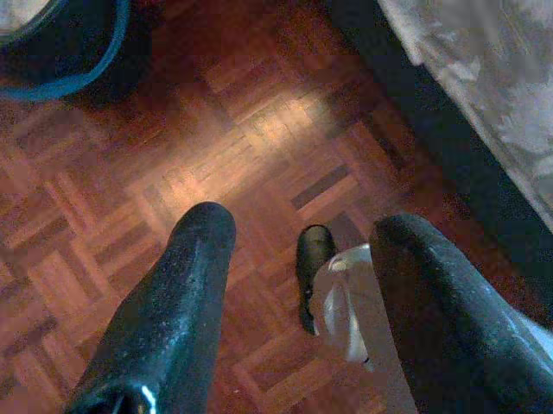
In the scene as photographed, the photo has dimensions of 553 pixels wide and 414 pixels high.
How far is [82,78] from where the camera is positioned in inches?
20.15

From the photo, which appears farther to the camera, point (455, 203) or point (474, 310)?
point (455, 203)

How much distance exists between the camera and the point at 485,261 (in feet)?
2.09

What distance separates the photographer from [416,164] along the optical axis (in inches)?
25.29

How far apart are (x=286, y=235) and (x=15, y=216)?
52.8 cm

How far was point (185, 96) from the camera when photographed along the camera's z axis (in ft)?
2.16

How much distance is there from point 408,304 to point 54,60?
54.3 cm

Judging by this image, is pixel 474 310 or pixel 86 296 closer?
pixel 474 310

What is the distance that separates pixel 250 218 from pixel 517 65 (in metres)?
0.45

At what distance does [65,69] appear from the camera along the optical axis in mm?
481

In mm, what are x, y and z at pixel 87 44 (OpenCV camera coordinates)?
(-257, -221, 462)

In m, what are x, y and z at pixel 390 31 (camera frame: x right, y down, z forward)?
(0.156, -0.247, 0.479)

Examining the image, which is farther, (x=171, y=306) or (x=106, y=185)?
(x=106, y=185)

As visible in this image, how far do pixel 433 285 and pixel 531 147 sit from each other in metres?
0.41

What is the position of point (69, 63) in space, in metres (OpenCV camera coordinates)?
(-0.288, -0.201, 0.474)

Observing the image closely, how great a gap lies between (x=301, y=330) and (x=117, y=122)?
1.732ft

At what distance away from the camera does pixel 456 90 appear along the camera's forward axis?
43.5cm

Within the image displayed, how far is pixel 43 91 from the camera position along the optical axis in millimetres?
511

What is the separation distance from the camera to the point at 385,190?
645 millimetres

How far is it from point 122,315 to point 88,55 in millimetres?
534

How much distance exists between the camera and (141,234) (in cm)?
65.9
